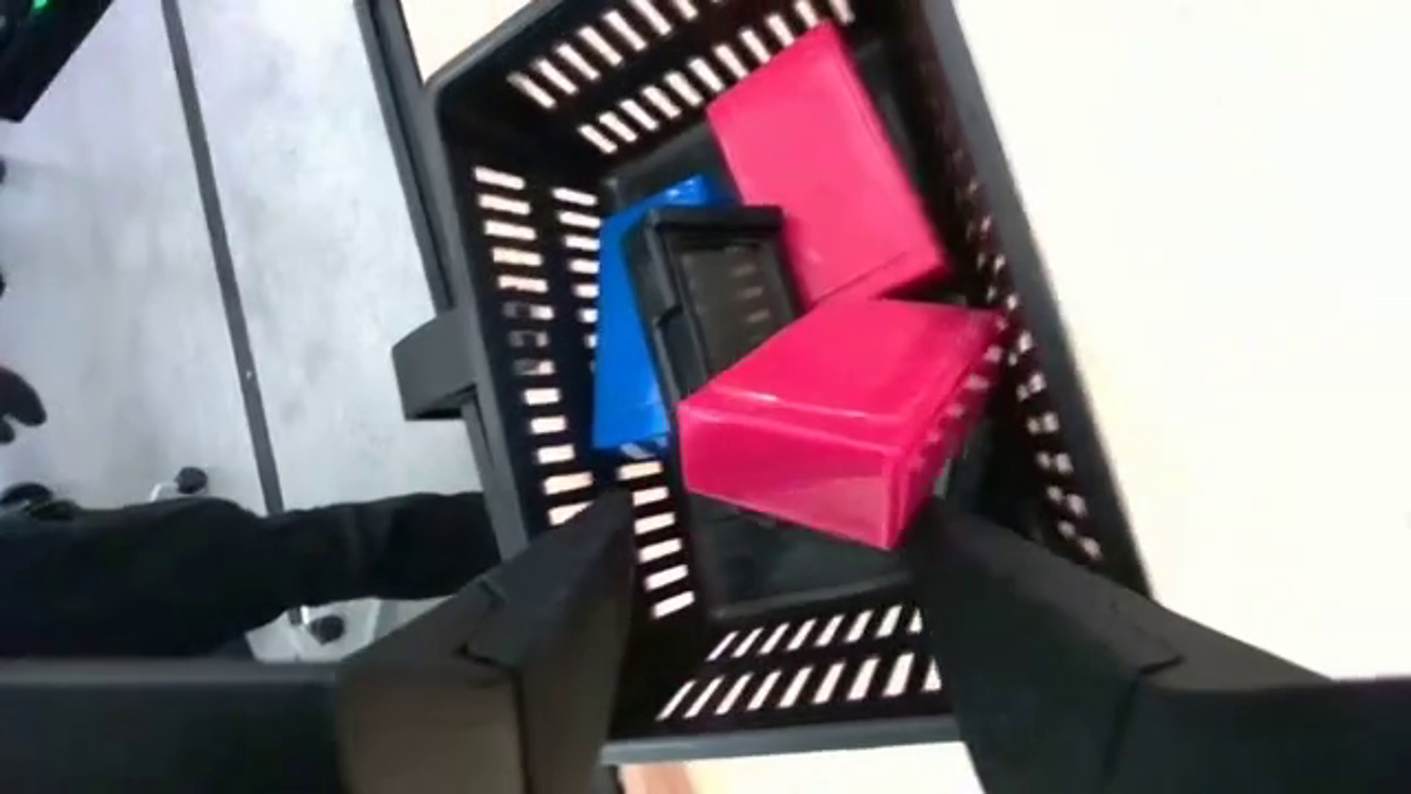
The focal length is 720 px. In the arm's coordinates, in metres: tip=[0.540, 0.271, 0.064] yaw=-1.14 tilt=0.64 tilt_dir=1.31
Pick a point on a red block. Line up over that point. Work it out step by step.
Red block: at (827, 420)
Going straight down, the gripper lands at: (775, 523)
Offset right in the image ≈ 0.013 m
Offset up in the image ≈ 0.016 m
Image right, in the arm's axes = (cos(yaw), sin(yaw)) = (cos(-1.14), sin(-1.14)) = (0.418, -0.909)
Image up, in the arm's axes = (-sin(yaw), cos(yaw)) = (0.909, 0.418)
Move = offset right × image right + offset up × image up = 0.013 × (0.418, -0.909) + 0.016 × (0.909, 0.418) = (0.020, -0.005) m
Target = tip + move = (0.540, 0.271) + (0.020, -0.005) = (0.560, 0.266) m
Distance to move = √(0.020² + (-0.005)²) = 0.021 m
Lined up to begin with (within 0.02 m)? 0.021 ≥ 0.02, so no
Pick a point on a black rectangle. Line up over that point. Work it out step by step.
Black rectangle: at (717, 287)
Going straight down, the gripper lands at: (775, 523)
Offset right in the image ≈ -0.026 m
Offset up in the image ≈ 0.044 m
Image right, in the arm's axes = (cos(yaw), sin(yaw)) = (cos(-1.14), sin(-1.14)) = (0.418, -0.909)
Image up, in the arm's axes = (-sin(yaw), cos(yaw)) = (0.909, 0.418)
Move = offset right × image right + offset up × image up = -0.026 × (0.418, -0.909) + 0.044 × (0.909, 0.418) = (0.029, 0.042) m
Target = tip + move = (0.540, 0.271) + (0.029, 0.042) = (0.569, 0.313) m
Distance to move = √(0.029² + 0.042²) = 0.051 m
Lined up to begin with (within 0.02 m)? 0.051 ≥ 0.02, so no
